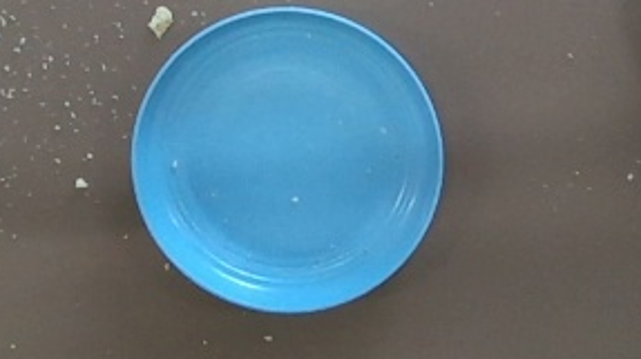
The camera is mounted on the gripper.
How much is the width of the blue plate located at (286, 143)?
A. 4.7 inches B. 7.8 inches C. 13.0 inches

B. 7.8 inches

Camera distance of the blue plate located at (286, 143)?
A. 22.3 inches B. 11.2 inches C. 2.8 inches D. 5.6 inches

A. 22.3 inches

